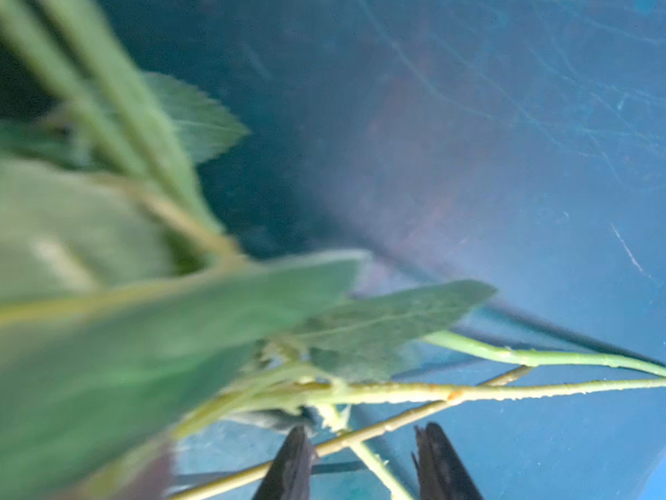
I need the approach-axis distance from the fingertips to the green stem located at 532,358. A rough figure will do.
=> about 8cm
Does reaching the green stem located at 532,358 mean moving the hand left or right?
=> right
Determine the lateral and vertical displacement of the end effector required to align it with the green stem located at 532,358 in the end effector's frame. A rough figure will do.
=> 9cm to the right, 4cm down
